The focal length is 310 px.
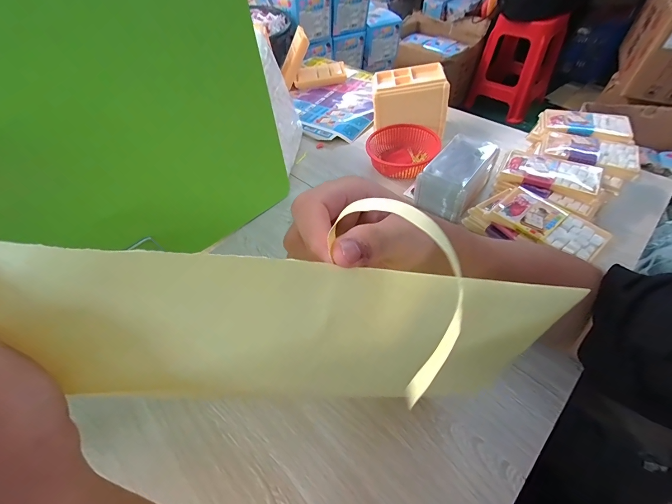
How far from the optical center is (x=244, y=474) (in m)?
0.324

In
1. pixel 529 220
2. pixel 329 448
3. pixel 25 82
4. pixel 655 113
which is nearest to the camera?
pixel 329 448

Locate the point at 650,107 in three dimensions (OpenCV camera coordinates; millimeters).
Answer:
(1251, -574, 1227)

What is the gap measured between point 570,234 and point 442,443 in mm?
295

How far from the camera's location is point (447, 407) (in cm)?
34.4

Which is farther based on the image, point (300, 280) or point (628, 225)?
point (628, 225)

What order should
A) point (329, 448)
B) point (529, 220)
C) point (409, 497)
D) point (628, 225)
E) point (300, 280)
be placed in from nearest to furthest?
1. point (300, 280)
2. point (409, 497)
3. point (329, 448)
4. point (529, 220)
5. point (628, 225)

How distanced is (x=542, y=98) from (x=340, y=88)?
6.320 feet

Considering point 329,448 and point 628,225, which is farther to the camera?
point 628,225

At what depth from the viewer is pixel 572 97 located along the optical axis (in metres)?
2.123

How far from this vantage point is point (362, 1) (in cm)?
109.7

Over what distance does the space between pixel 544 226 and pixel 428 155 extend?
0.878ft

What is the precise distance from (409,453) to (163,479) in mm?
261

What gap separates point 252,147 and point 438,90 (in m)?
0.357

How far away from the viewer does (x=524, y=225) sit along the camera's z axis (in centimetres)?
40.0

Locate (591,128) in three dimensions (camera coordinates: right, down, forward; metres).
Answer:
(0.433, -0.209, 0.522)

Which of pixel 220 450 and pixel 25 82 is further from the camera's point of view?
pixel 25 82

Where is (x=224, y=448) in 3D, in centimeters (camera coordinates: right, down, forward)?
(-12.2, 21.6, 34.0)

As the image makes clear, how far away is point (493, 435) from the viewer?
325mm

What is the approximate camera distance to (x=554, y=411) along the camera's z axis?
332 mm

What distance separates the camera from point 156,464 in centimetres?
33.7

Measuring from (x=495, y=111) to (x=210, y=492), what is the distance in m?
2.567

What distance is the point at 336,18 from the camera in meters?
1.083
